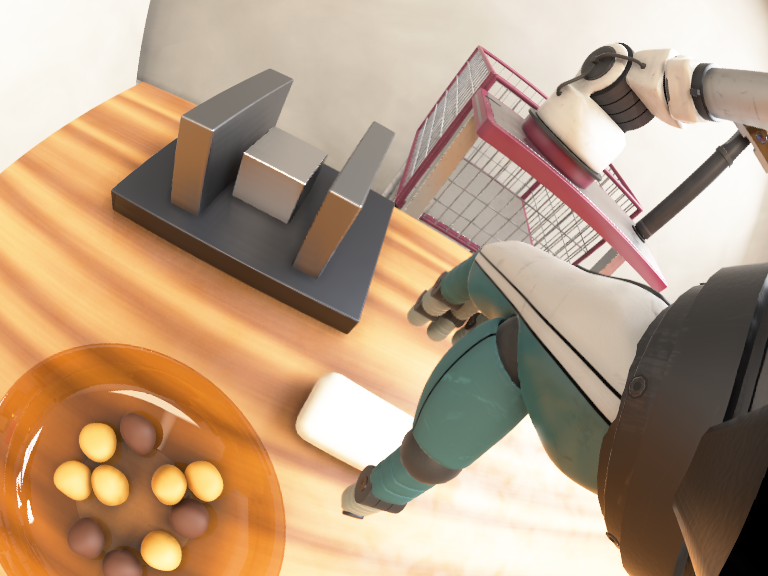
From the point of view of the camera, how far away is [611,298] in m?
0.061

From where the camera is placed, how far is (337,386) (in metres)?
0.233

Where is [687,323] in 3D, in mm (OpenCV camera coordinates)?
(44, 5, 37)

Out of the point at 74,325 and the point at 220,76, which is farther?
the point at 220,76

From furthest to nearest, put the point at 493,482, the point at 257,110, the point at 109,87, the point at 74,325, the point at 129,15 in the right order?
the point at 109,87, the point at 129,15, the point at 493,482, the point at 257,110, the point at 74,325

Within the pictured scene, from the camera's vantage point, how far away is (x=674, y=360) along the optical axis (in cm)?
3.6

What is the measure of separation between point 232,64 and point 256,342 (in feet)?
5.283

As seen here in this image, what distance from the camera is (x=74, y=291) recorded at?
0.190m

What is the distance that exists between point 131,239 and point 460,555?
0.379m

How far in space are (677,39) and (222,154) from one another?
1693mm

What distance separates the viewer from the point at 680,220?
53.75 inches

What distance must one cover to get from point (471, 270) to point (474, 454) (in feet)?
0.223

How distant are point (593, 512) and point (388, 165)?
1.537 m

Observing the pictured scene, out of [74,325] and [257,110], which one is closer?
[74,325]

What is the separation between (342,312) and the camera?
0.909 feet

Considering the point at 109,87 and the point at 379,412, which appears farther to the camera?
the point at 109,87

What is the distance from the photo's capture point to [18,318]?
152 mm

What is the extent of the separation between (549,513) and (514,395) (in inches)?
12.85

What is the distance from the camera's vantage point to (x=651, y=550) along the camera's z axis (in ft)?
0.092

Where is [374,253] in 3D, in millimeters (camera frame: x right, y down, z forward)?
(-9, -33, 334)

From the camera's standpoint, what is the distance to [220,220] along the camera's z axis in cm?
26.5

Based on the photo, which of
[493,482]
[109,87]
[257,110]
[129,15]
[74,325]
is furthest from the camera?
[109,87]

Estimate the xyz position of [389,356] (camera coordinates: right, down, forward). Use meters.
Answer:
(0.005, 0.061, 0.307)
